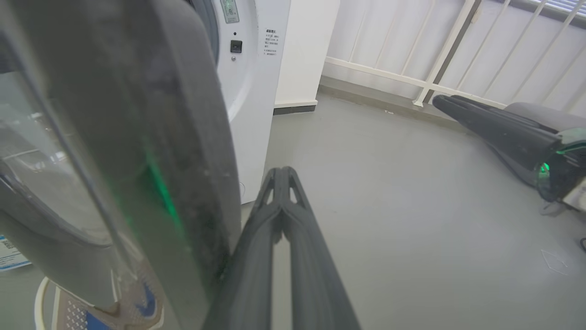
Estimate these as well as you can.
Please tell me the depth of pixel (x=280, y=14) as seen from the camera. Measure in m.
0.41 metres.

How much more distant than pixel (x=352, y=129) is the white railing at (x=435, y=83)? Measure in m.
0.37 metres.

Which is nearer to us in this shot, pixel (x=461, y=43) or pixel (x=360, y=255)?
Pixel (x=360, y=255).

